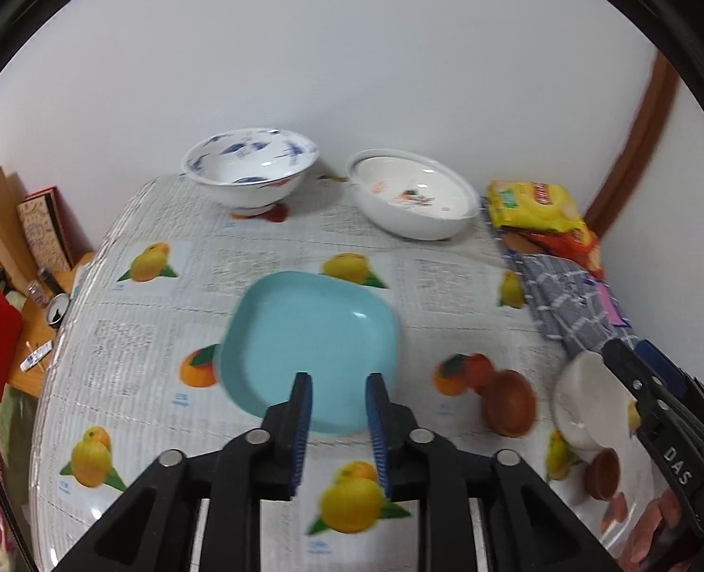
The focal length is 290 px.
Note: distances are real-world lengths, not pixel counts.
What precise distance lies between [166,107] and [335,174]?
1.059 feet

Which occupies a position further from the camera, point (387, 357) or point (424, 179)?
point (424, 179)

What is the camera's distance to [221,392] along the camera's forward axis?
0.222 m

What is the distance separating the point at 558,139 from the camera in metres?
0.414

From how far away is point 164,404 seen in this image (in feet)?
0.660

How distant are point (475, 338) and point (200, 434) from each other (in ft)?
0.985

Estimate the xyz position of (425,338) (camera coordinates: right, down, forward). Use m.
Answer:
(0.078, 0.055, 0.298)

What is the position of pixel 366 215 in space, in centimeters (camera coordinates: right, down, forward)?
(2.0, -9.4, 37.7)

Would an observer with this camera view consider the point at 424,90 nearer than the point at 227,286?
No

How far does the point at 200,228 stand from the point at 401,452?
0.369 metres

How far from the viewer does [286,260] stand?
33.0cm

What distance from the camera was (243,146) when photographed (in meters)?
0.395

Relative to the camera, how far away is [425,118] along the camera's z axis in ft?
1.347

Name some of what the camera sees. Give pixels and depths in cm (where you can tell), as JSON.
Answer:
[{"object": "teal square plate", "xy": [310, 349], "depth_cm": 25.1}, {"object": "white bowl", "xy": [587, 400]}, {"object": "blue-patterned bowl", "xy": [251, 168], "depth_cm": 40.7}]

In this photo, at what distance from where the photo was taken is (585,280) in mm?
367

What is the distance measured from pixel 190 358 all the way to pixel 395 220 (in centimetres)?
27.4

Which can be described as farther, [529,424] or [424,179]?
[424,179]

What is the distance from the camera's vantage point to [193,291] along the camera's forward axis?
0.280m
